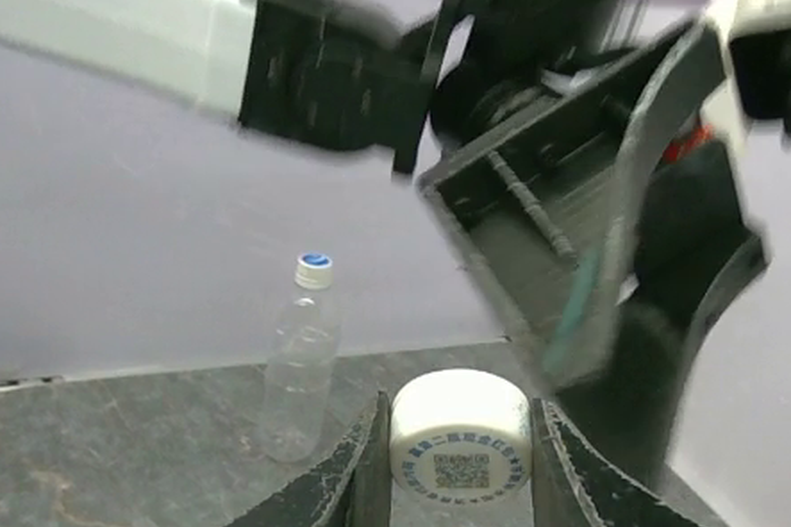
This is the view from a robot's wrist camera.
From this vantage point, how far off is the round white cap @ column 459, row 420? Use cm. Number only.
13.0

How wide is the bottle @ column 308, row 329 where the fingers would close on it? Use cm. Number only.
5.8

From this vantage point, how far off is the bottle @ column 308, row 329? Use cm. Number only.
63.6

